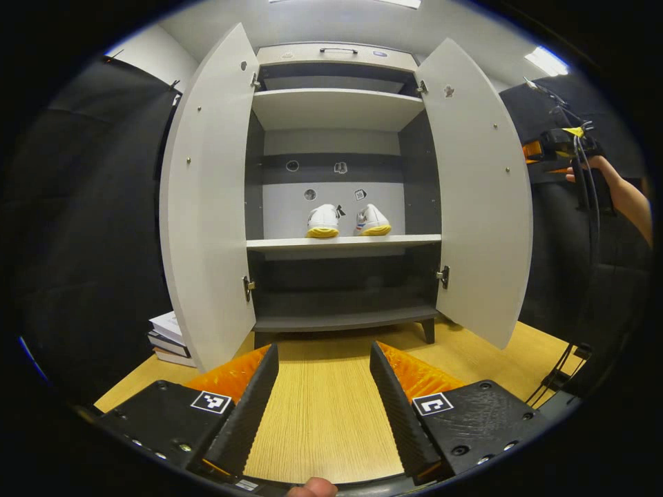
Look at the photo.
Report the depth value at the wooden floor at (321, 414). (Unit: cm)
27.1 cm

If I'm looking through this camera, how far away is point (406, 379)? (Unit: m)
0.091 m

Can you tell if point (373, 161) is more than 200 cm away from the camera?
no

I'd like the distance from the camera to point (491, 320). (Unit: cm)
28.2 cm

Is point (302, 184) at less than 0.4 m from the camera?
no

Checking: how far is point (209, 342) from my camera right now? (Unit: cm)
23.2 cm

